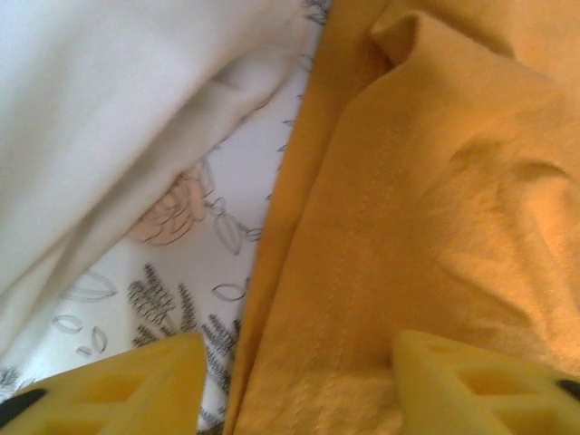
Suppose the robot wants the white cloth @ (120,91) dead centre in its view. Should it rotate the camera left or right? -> left
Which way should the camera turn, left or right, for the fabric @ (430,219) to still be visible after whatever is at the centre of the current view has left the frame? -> right
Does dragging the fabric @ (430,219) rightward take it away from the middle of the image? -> yes
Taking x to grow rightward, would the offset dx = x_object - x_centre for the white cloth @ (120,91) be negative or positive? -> negative
